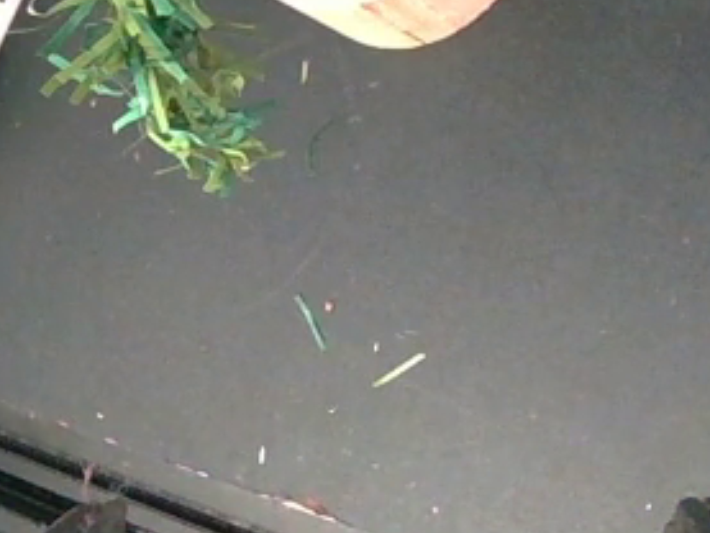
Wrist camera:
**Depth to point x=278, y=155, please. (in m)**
Approximately 0.388 m

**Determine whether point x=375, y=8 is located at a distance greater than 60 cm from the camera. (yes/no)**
No

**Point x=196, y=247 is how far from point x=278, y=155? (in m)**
Approximately 0.052 m

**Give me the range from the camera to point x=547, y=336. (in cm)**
Approximately 33.3 cm

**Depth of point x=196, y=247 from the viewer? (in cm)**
Approximately 40.6 cm

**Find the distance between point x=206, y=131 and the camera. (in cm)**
Approximately 18.1 cm

